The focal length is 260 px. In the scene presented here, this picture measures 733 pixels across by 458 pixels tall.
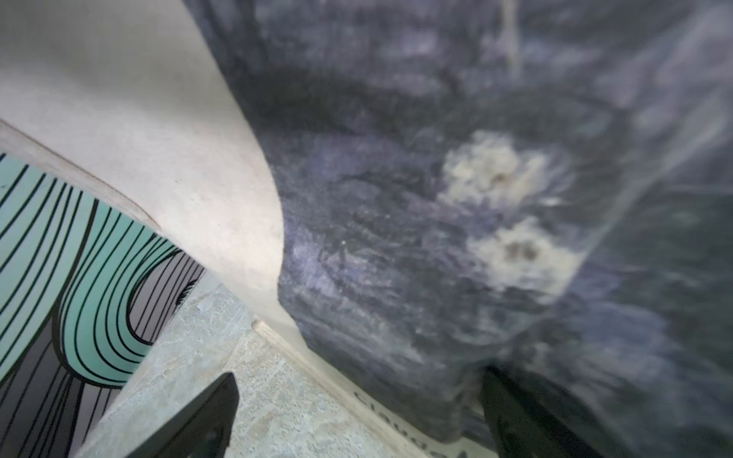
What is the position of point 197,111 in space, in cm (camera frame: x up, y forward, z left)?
(3.2, 7.0, 4.5)

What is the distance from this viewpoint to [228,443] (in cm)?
8.6

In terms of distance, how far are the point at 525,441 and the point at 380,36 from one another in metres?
0.10

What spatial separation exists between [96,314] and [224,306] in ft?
0.38

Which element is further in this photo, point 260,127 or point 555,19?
point 260,127

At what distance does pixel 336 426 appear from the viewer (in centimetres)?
19.2

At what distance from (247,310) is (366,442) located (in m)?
0.15

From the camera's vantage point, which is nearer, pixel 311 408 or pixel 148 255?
pixel 311 408

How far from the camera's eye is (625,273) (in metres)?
0.06

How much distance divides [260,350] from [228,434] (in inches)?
6.22

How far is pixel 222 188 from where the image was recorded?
89 mm

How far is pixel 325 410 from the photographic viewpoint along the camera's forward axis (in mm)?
198

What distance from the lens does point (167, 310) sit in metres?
0.31

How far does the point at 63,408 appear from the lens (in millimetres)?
236

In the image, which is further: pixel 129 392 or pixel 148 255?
pixel 148 255

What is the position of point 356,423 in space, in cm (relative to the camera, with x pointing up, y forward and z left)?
(-13.1, 19.1, 0.3)

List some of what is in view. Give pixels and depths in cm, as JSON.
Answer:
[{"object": "bag", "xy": [396, 199], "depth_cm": 6.5}]

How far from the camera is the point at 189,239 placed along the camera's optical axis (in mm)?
124
